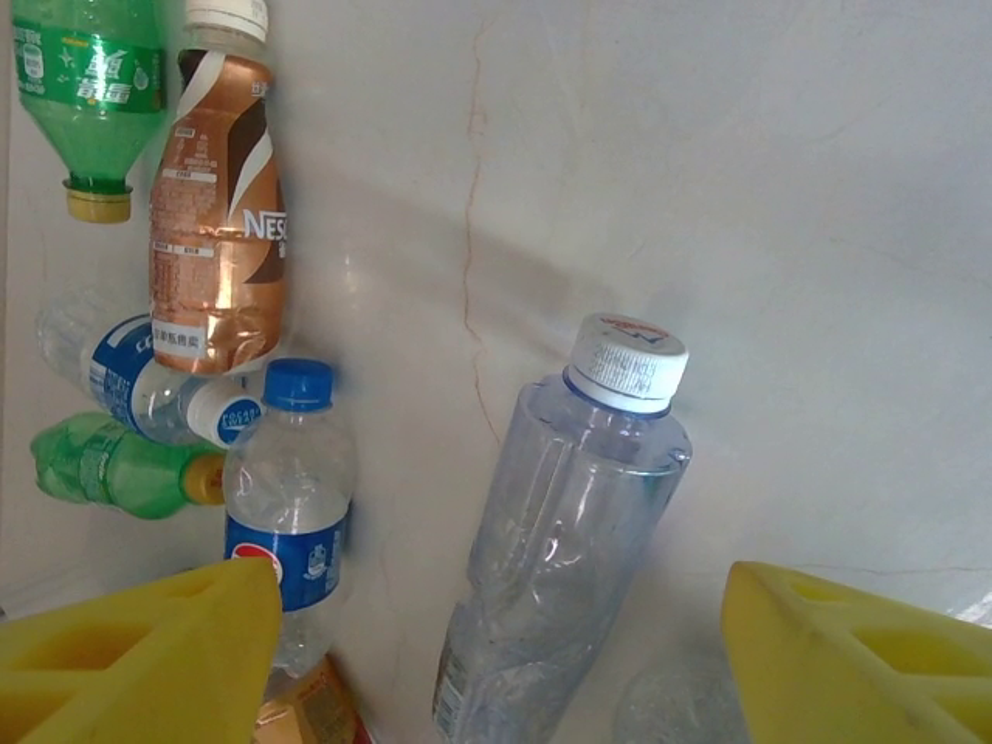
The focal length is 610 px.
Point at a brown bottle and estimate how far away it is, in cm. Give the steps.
Location: (219, 210)
Edge pixels: (154, 187), (279, 187)
Apparent size = 279 - 154 = 125 px
Real size ~ 5.1 cm
Distance = focal length * real size / apparent size = 610 * 5.1 / 125 = 24.9 cm
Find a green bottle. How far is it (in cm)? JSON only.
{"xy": [87, 55], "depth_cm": 28.2}
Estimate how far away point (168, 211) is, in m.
0.25
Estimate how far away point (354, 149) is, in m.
0.26
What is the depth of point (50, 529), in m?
0.62
